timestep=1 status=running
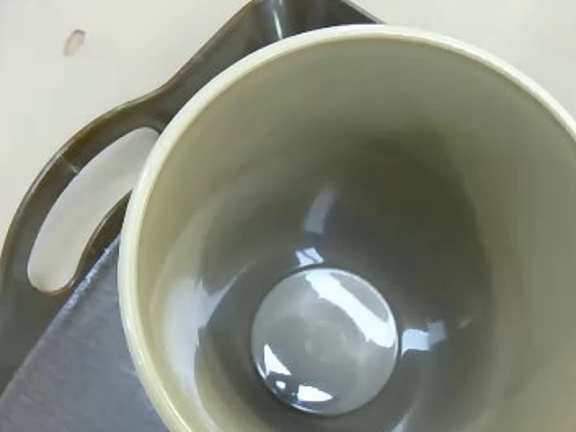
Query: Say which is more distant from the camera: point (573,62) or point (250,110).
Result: Comparing point (250,110) and point (573,62), the more distant object is point (573,62).
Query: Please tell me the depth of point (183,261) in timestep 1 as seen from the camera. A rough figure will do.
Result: The estimated depth of point (183,261) in timestep 1 from the camera is 115 mm.
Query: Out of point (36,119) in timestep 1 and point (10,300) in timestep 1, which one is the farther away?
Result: Of point (36,119) in timestep 1 and point (10,300) in timestep 1, the one with the larger depth is point (36,119) in timestep 1.
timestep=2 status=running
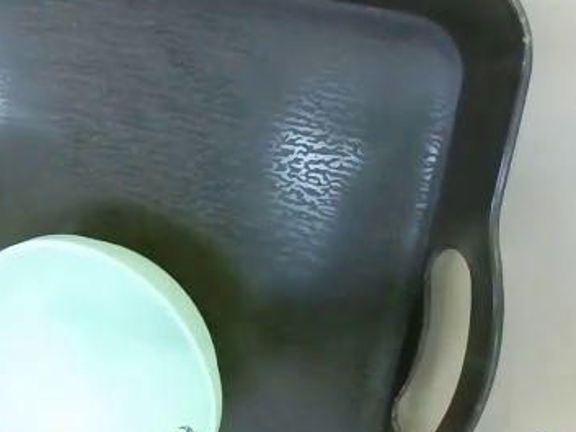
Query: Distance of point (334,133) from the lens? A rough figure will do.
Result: In this image, the depth of point (334,133) is roughly 224 mm.
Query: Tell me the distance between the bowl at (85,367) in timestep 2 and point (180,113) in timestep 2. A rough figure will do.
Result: The vector from the bowl at (85,367) in timestep 2 to point (180,113) in timestep 2 has a length of 106 mm.
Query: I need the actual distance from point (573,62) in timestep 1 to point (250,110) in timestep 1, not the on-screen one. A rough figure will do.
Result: The distance from point (573,62) in timestep 1 to point (250,110) in timestep 1 is 260 mm.
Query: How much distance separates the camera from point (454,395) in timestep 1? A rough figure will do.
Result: The camera is separated from point (454,395) in timestep 1 by 125 mm.
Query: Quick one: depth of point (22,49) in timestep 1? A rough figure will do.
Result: The distance from the camera to point (22,49) in timestep 1 comes out to 290 mm.
